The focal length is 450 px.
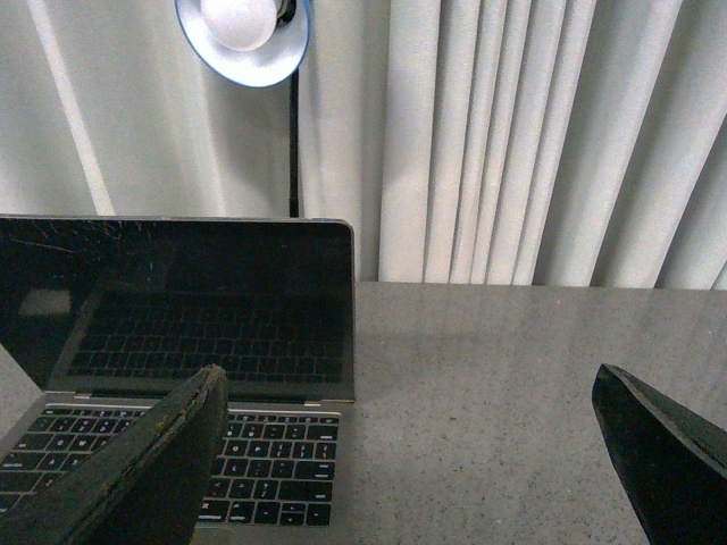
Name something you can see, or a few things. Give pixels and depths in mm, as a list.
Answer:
- lamp (240, 34): 359 mm

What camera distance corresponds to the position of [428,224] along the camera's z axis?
0.600 m

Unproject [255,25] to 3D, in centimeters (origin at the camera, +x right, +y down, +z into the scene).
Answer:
(-8.7, -20.2, 35.8)

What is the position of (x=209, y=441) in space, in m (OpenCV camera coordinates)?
(-0.032, 0.034, 0.092)

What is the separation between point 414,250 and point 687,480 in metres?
0.547

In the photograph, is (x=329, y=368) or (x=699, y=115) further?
(x=699, y=115)

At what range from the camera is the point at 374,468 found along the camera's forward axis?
1.248ft

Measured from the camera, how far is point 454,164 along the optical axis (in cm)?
54.1

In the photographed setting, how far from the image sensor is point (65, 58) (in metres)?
0.482

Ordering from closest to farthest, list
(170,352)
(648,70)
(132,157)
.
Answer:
(170,352)
(648,70)
(132,157)

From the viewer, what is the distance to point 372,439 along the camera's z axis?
0.406 m

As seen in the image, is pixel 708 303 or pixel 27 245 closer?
pixel 27 245

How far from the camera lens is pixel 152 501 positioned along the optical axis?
7.3 centimetres

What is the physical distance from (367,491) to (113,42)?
54.3cm

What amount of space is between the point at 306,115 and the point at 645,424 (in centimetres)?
49.2

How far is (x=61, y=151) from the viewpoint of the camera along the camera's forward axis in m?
0.604

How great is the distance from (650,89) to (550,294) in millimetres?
272

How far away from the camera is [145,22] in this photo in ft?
1.703
